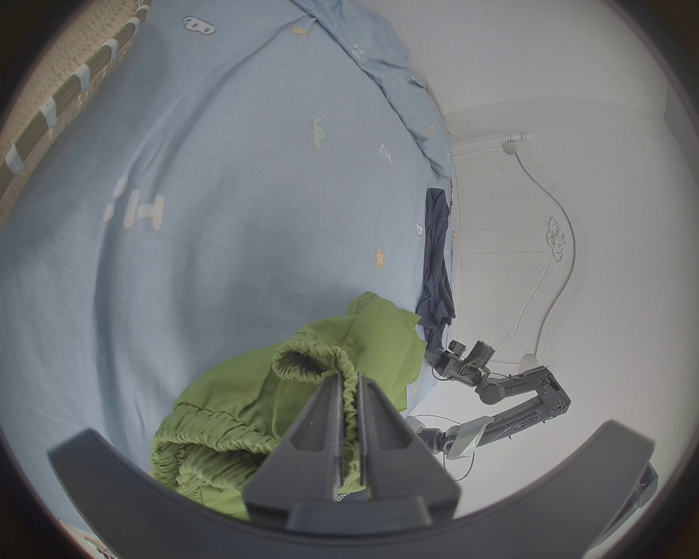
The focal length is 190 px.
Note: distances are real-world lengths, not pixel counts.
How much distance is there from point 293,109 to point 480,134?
1483mm

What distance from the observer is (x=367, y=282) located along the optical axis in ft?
1.017

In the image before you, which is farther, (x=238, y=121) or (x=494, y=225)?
(x=494, y=225)

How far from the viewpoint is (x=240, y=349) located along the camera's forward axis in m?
0.152

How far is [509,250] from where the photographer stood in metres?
0.756

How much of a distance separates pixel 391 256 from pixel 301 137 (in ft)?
0.863

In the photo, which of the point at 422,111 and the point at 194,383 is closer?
the point at 194,383

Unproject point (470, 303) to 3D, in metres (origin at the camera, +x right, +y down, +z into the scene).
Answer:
(0.608, 0.118, 0.849)

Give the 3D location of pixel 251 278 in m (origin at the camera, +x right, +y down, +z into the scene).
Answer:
(-0.090, -0.002, 0.163)

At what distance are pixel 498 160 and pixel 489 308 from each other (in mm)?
871

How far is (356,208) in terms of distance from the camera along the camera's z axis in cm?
28.5

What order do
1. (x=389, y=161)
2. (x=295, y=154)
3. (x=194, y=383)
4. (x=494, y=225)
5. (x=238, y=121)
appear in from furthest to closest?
(x=494, y=225), (x=389, y=161), (x=295, y=154), (x=238, y=121), (x=194, y=383)

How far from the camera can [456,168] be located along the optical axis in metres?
0.988

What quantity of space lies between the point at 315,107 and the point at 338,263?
23.1 cm

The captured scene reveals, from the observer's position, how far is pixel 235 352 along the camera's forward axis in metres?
0.148

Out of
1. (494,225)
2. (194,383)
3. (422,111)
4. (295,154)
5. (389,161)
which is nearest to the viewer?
(194,383)

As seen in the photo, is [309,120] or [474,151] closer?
[309,120]

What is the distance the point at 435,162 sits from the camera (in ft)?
2.083

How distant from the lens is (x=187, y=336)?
11.7 cm

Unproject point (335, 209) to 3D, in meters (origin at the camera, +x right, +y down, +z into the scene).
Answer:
(-0.019, -0.097, 0.247)

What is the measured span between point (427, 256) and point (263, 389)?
1.810 feet

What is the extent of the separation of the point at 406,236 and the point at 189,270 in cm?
41.7

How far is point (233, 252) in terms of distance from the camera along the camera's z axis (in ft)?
0.487
